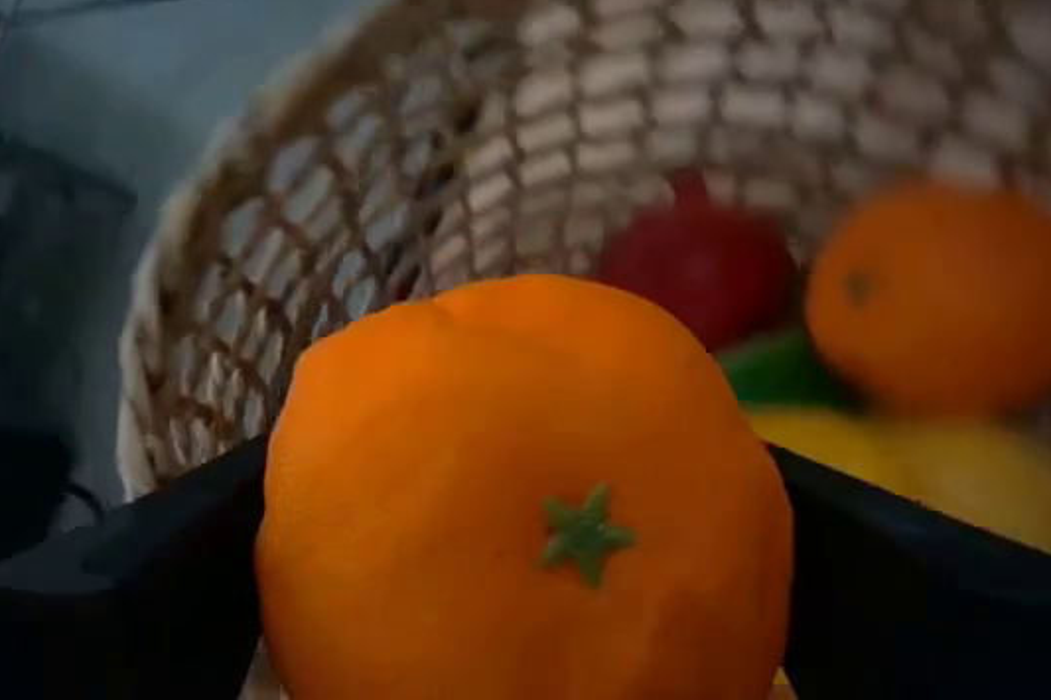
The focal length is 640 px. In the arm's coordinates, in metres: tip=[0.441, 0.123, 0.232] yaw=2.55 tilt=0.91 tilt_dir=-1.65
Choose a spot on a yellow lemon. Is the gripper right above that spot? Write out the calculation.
Yellow lemon: pixel (927, 464)
Going straight down, the gripper lands at: (516, 461)
Gap right in the picture ≈ 0.066 m
Gap up in the picture ≈ 0.019 m
Picture right, in the arm's axes = (cos(yaw), sin(yaw)) = (cos(2.55), sin(2.55)) = (-0.830, 0.558)
Picture up, in the arm's axes = (-sin(yaw), cos(yaw)) = (-0.558, -0.830)
Move = gap right * picture right + gap up * picture up = 0.066 * (-0.830, 0.558) + 0.019 * (-0.558, -0.830) = (-0.065, 0.021) m
Target = tip + move = (0.441, 0.123) + (-0.065, 0.021) = (0.376, 0.144) m
Distance to move = sqrt((-0.065)^2 + 0.021^2) = 0.068 m
Lined up (within 0.02 m)? 0.068 >= 0.02, so no
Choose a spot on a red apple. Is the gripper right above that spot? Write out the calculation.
Red apple: pixel (702, 267)
Going straight down, the gripper lands at: (516, 461)
Gap right in the picture ≈ 0.014 m
Gap up in the picture ≈ 0.102 m
Picture right, in the arm's axes = (cos(yaw), sin(yaw)) = (cos(2.55), sin(2.55)) = (-0.830, 0.558)
Picture up, in the arm's axes = (-sin(yaw), cos(yaw)) = (-0.558, -0.830)
Move = gap right * picture right + gap up * picture up = 0.014 * (-0.830, 0.558) + 0.102 * (-0.558, -0.830) = (-0.069, -0.077) m
Target = tip + move = (0.441, 0.123) + (-0.069, -0.077) = (0.372, 0.046) m
Distance to move = sqrt((-0.069)^2 + (-0.077)^2) = 0.103 m
Lined up (within 0.02 m)? 0.103 >= 0.02, so no
